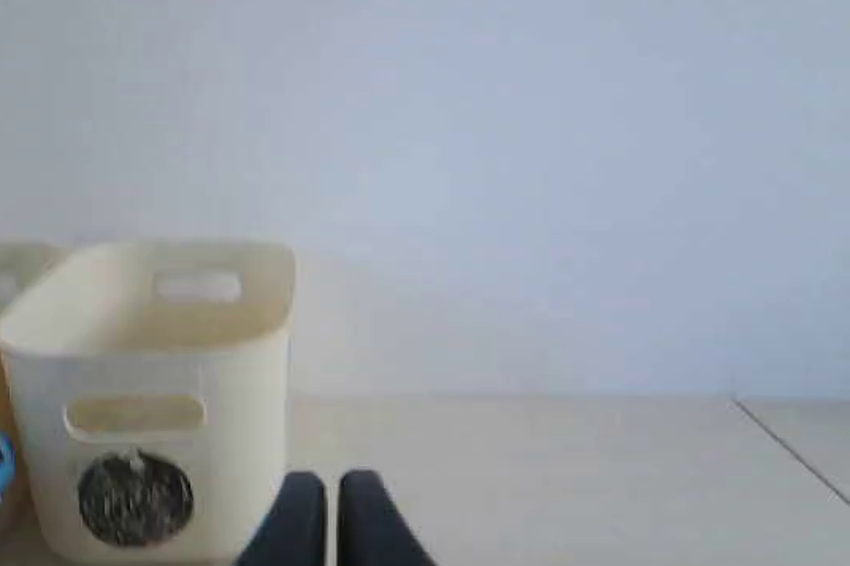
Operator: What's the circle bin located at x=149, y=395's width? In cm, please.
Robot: My estimate is 15.9 cm.
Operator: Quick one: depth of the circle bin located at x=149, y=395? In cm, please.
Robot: Its depth is about 44.1 cm.
